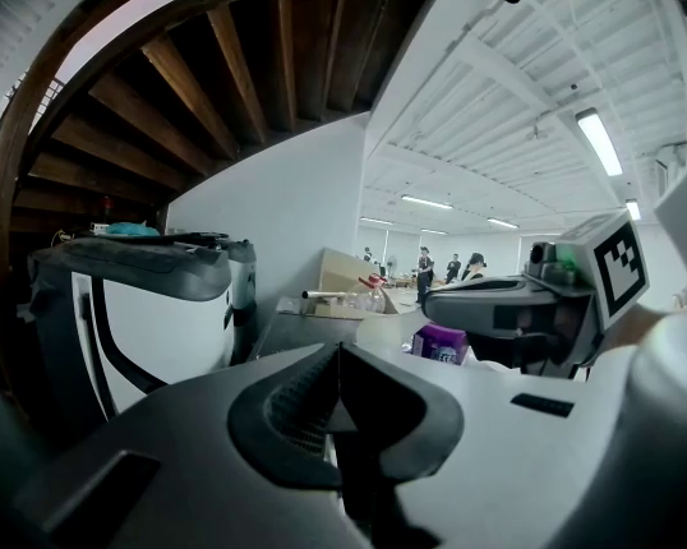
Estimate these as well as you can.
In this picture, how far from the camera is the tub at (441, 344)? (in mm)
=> It's roughly 401 mm from the lens.
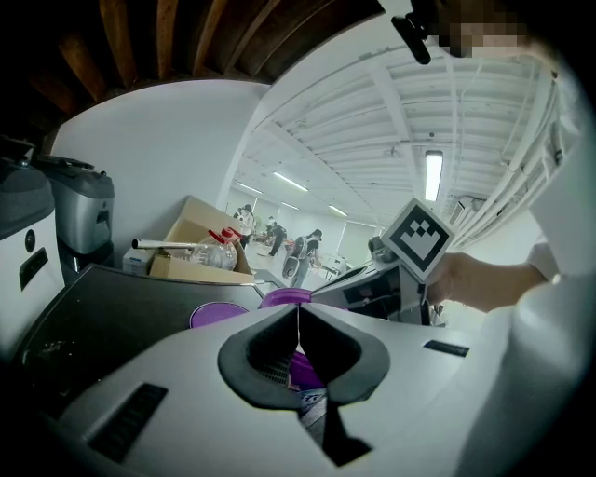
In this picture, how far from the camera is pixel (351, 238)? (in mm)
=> It's roughly 5019 mm from the lens.
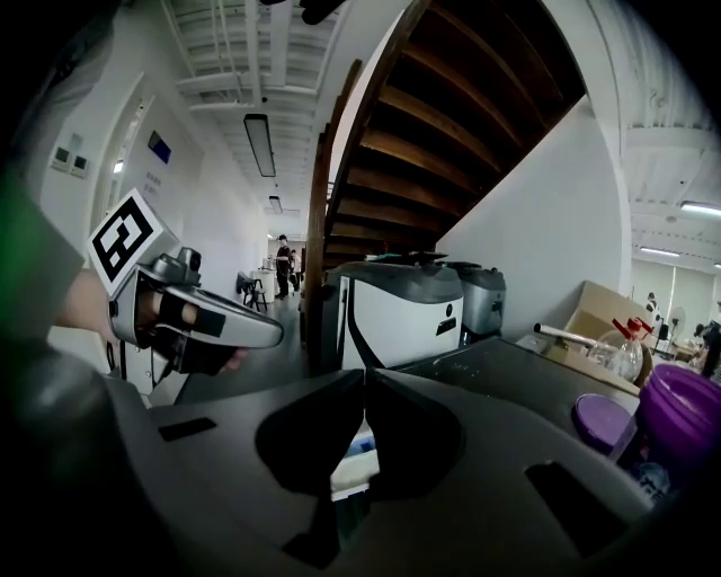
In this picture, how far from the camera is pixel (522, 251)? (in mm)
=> It's roughly 1041 mm from the lens.
